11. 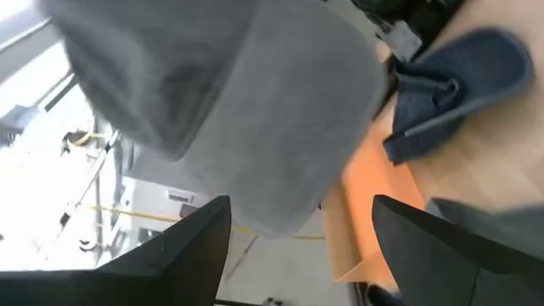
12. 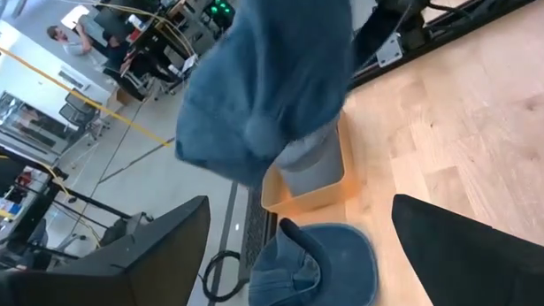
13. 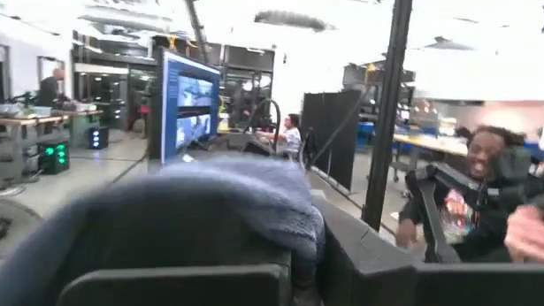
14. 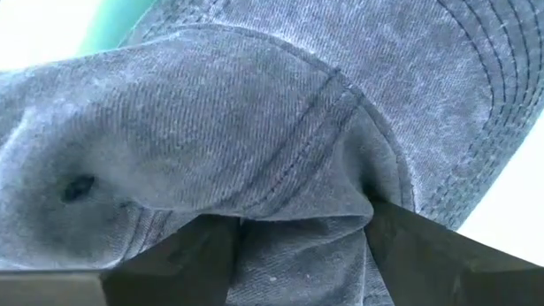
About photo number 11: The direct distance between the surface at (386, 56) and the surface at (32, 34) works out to 369.8 centimeters.
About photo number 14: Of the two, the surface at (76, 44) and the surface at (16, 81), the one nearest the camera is the surface at (16, 81).
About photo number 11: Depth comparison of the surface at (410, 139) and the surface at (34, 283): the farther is the surface at (410, 139).
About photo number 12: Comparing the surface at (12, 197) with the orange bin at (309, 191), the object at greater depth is the surface at (12, 197).
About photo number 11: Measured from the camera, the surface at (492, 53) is 36.5 centimeters away.
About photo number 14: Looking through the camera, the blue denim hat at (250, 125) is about 7.8 centimeters away.
